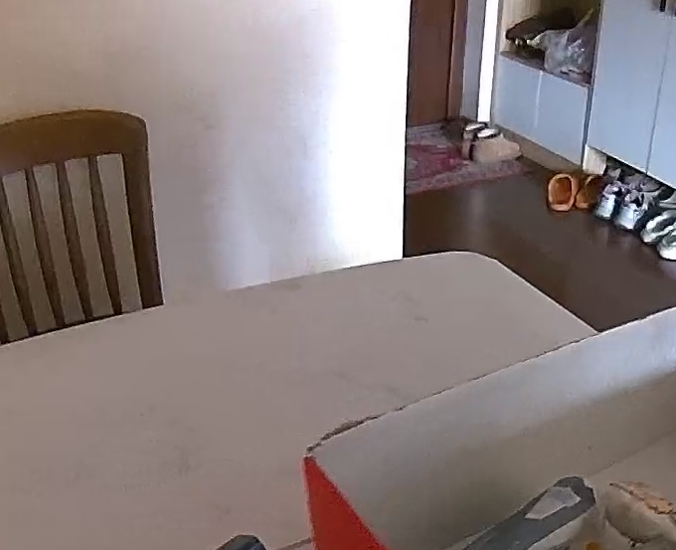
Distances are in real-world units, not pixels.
dist the point at [30, 459] to the point at [339, 419] - 22.2 cm
the slatted wooden chair distance from lens - 116.3 cm
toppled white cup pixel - toppled white cup not visible
